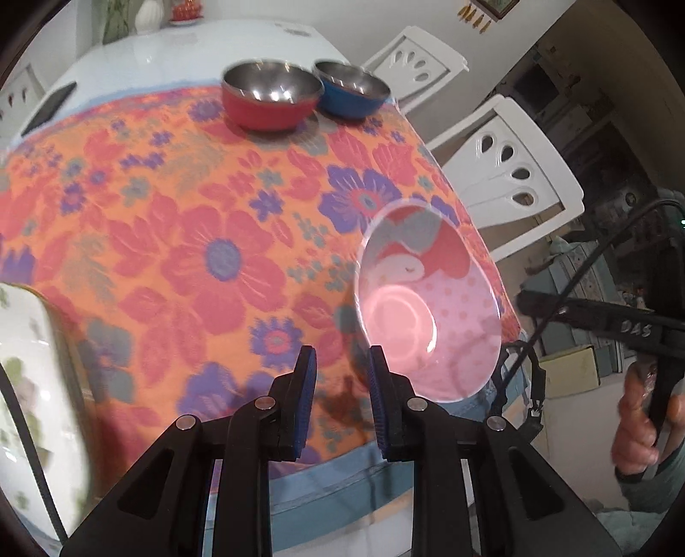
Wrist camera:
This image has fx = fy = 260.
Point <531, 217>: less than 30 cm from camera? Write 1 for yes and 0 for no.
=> 0
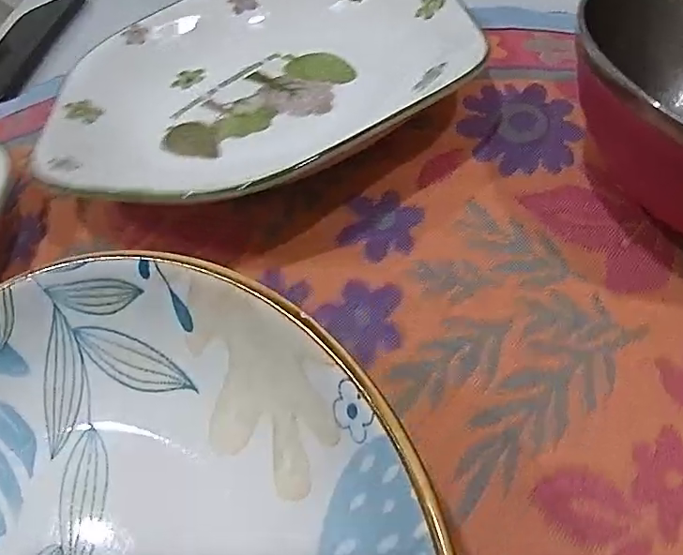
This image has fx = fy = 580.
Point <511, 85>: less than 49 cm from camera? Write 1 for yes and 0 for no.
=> 1
